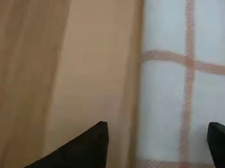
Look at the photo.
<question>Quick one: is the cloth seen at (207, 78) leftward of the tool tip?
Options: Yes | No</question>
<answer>No</answer>
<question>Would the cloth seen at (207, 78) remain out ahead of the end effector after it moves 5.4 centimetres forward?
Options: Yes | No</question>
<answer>No</answer>
